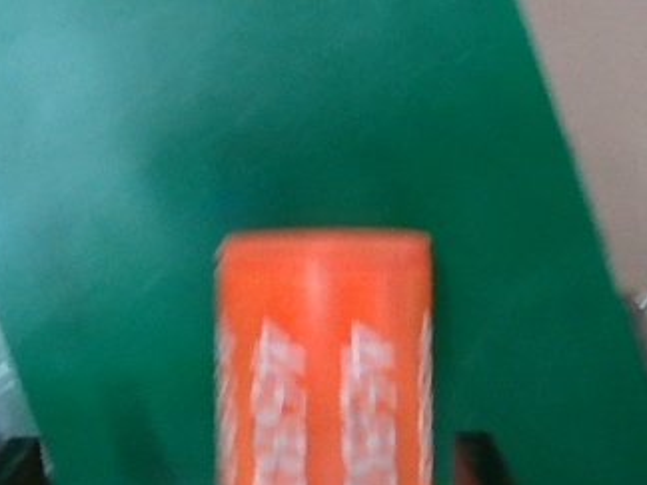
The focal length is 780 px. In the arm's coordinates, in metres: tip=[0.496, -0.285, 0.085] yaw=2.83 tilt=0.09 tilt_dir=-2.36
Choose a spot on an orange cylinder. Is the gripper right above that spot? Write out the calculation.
Orange cylinder: pixel (324, 366)
Going straight down, the gripper lands at: (253, 458)
Gap right in the picture ≈ 0.014 m
Gap up in the picture ≈ 0.025 m
Picture right, in the arm's axes = (cos(yaw), sin(yaw)) = (cos(2.83), sin(2.83)) = (-0.952, 0.307)
Picture up, in the arm's axes = (-sin(yaw), cos(yaw)) = (-0.307, -0.952)
Move = gap right · picture right + gap up · picture up = 0.014 · (-0.952, 0.307) + 0.025 · (-0.307, -0.952) = (-0.021, -0.020) m
Target = tip + move = (0.496, -0.285) + (-0.021, -0.020) = (0.475, -0.305) m
Length of the move = √((-0.021)² + (-0.020)²) = 0.029 m
Lined up (within 0.02 m)? 0.029 ≥ 0.02, so no
